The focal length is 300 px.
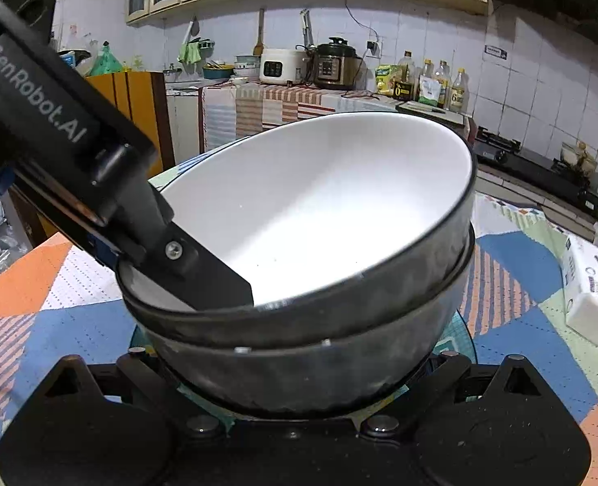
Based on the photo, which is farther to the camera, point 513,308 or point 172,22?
point 172,22

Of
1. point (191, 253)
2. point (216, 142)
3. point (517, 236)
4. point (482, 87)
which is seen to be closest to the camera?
point (191, 253)

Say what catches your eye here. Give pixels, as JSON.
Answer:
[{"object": "plate", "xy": [465, 343]}]

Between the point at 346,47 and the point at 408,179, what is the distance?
153.5 centimetres

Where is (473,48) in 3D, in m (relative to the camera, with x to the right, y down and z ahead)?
(0.870, -0.995, 1.094)

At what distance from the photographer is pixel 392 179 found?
12.3cm

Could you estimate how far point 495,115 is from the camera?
121.2 cm

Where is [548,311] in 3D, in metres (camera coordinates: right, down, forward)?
(0.267, 0.066, 0.235)

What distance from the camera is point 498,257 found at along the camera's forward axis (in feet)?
1.023

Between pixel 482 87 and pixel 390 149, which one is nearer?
pixel 390 149

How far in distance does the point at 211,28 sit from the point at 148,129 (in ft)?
5.544

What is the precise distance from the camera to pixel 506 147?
1078mm

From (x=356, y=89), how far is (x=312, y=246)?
1.615 m

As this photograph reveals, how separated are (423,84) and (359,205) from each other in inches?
58.32

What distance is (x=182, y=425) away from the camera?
5.1cm

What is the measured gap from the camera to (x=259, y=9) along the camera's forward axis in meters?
1.478

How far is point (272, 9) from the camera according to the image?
1447 mm

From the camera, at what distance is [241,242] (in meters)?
0.140
